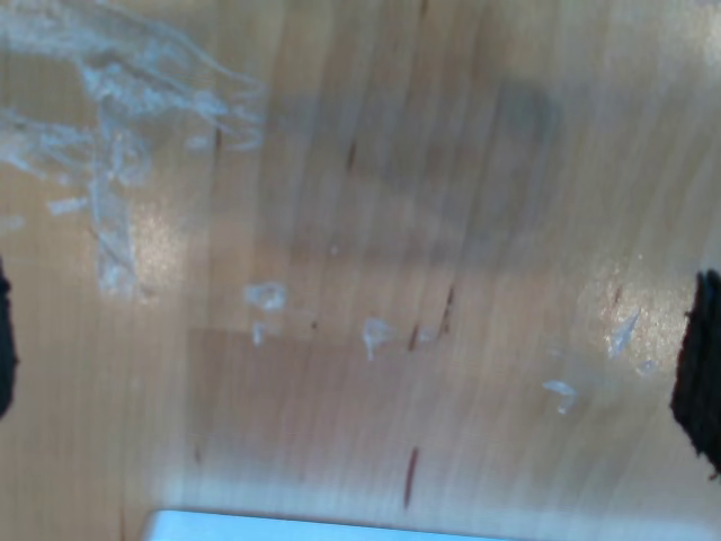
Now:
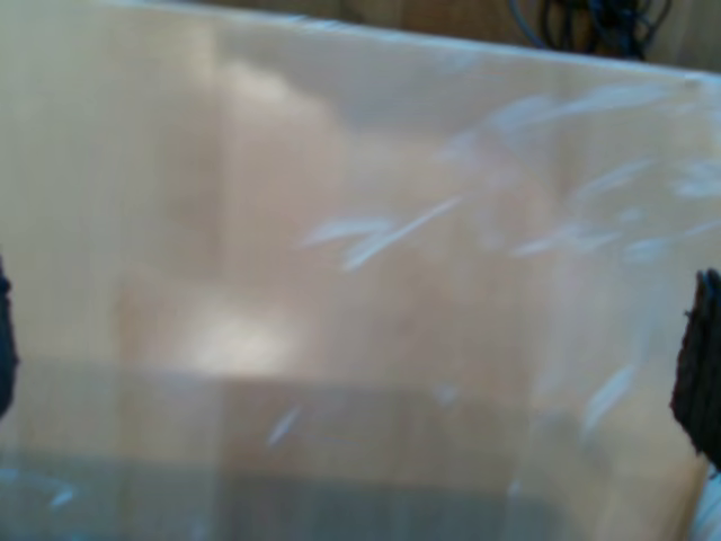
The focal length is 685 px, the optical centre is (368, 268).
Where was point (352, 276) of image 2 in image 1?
out of view
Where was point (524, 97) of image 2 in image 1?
out of view
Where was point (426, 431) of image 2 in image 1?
out of view
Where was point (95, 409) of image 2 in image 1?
out of view
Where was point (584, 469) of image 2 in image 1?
out of view
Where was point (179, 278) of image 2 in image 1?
out of view
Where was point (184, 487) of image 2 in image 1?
out of view
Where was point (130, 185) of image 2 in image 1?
out of view
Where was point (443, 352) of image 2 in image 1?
out of view
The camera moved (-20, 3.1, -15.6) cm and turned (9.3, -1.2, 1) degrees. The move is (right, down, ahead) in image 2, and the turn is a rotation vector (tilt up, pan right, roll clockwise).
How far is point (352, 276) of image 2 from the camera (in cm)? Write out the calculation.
In image 1: out of view, so can't triangulate
Depth by eye ≈ 28.5 cm
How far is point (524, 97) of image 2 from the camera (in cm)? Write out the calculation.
In image 1: out of view, so can't triangulate
Depth by eye ≈ 26.1 cm
